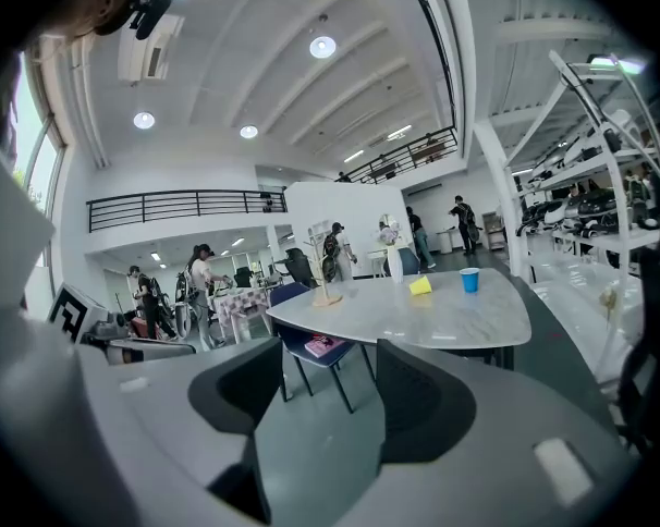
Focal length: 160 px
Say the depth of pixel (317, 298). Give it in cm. 95.3 centimetres.
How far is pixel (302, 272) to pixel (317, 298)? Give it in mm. It comes to 1399 millimetres.
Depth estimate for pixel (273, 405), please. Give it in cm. Approximately 95.7 centimetres.
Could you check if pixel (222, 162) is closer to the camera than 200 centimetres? nope
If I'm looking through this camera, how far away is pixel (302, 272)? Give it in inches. It's about 91.0 inches away.
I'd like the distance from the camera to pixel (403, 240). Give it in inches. Depth: 140.5 inches.
